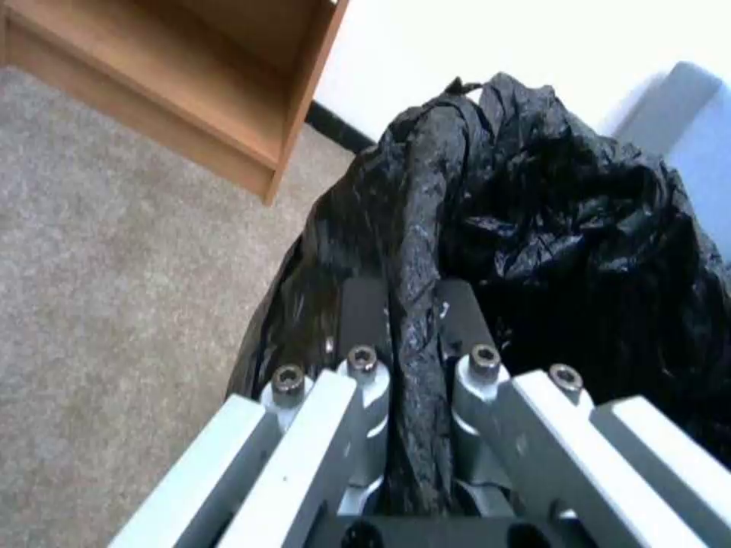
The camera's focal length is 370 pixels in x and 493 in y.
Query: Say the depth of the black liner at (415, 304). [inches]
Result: 3.7 inches.
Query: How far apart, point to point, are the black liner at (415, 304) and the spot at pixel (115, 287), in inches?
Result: 17.0 inches.
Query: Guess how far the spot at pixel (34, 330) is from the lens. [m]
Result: 0.345 meters.
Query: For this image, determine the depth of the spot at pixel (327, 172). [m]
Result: 0.836 meters.
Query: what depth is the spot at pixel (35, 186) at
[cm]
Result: 42.3 centimeters.
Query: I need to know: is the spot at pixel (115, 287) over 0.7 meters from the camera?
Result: No.
